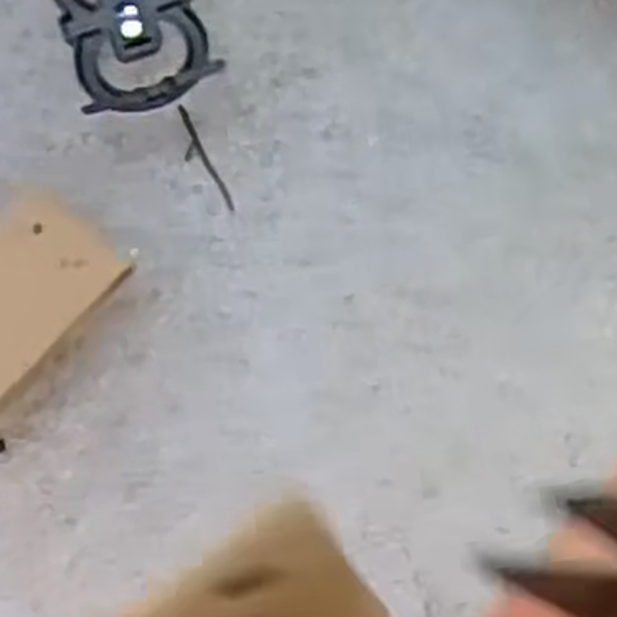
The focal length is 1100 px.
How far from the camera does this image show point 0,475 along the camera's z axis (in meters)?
0.212

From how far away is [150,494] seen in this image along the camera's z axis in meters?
0.210

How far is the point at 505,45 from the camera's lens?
0.752 ft

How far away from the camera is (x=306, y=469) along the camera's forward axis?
210mm

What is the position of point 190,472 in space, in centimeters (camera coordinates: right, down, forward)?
(-2.3, 3.2, 21.1)

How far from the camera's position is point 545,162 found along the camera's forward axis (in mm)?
223

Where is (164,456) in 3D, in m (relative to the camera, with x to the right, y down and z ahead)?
(-0.028, 0.029, 0.212)

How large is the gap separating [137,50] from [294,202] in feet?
0.146

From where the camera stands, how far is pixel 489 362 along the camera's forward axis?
214 mm

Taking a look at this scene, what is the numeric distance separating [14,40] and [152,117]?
0.112ft

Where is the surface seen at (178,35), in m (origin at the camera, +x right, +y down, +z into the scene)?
(-0.026, -0.055, 0.230)

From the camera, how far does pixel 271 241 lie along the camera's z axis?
0.221 metres

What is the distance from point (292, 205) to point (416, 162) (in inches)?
1.02

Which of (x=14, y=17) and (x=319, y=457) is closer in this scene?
(x=319, y=457)

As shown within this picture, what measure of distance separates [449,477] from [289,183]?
0.217 ft

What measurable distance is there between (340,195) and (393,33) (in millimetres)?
35

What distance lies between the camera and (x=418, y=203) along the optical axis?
0.729ft

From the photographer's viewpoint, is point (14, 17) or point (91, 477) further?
point (14, 17)

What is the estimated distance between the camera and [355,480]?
21.0 cm

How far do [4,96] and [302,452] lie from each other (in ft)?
0.314
